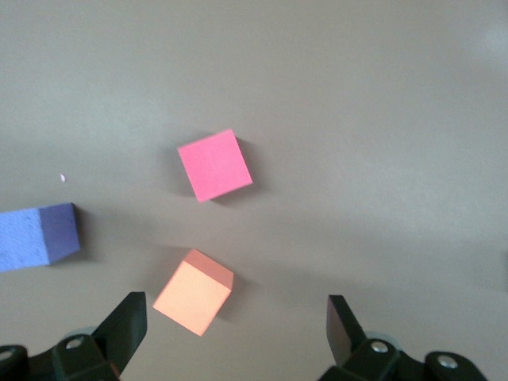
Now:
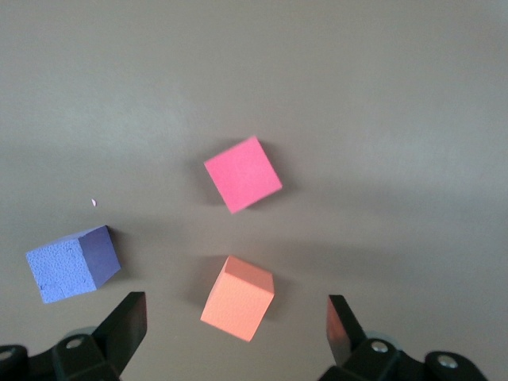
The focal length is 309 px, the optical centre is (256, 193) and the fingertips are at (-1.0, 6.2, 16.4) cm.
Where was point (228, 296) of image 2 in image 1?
[185, 287]
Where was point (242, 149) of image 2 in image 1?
[217, 140]
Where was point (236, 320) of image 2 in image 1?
[189, 312]
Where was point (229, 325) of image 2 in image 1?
[182, 317]
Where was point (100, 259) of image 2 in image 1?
[59, 234]
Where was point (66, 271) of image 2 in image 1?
[20, 241]
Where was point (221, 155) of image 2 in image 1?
[196, 143]
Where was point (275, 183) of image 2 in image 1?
[245, 178]
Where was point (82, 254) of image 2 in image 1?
[41, 225]
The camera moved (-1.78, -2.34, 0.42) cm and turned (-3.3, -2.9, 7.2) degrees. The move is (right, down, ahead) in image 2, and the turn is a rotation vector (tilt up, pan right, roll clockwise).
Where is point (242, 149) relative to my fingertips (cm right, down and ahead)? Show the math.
Match in image 1: (217, 140)
Lens distortion: small
Without the rotation = (217, 140) rotated by (3.3, 2.9, -7.2) degrees = (225, 126)
Parallax in y = 126 - 149 = -23 px
Pixels from centre = 126 - 193 = -67 px
Depth = (focal length * move down - pixels from centre * move ahead) / parallax = (309 * (-2.34) - (-67) * 0.42) / (-23) = (-723.06 - (-28.14)) / (-23) = -694.92 / (-23) = 30.2 cm
Right of the camera = (x - centre x) * depth / focal length = (242 - 256) * 30.2 / 309 = -1.4 cm
Down from the camera = (y - centre y) * depth / focal length = (149 - 193) * 30.2 / 309 = -4.3 cm
From the fingertips = (right, down, depth) - fingertips = (-1.4, -4.3, 30.2) - (-1.0, 6.2, 16.4) = (-0.4, -10.5, 13.8) cm
Between the fingers? no
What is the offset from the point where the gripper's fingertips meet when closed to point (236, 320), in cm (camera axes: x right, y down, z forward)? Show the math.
Match in image 1: (189, 312)
Lens distortion: small
Without the rotation = (189, 312) rotated by (3.3, 2.9, -7.2) degrees = (220, 297)
Parallax in y = 297 - 320 = -23 px
Pixels from centre = 297 - 193 = 104 px
Depth = (focal length * move down - pixels from centre * move ahead) / parallax = (309 * (-2.34) - 104 * 0.42) / (-23) = (-723.06 - 43.68) / (-23) = -766.74 / (-23) = 33.3 cm
Right of the camera = (x - centre x) * depth / focal length = (236 - 256) * 33.3 / 309 = -2.2 cm
Down from the camera = (y - centre y) * depth / focal length = (320 - 193) * 33.3 / 309 = 13.7 cm
From the fingertips = (right, down, depth) - fingertips = (-2.2, 13.7, 33.3) - (-1.0, 6.2, 16.4) = (-1.2, 7.5, 16.9) cm
Between the fingers? no
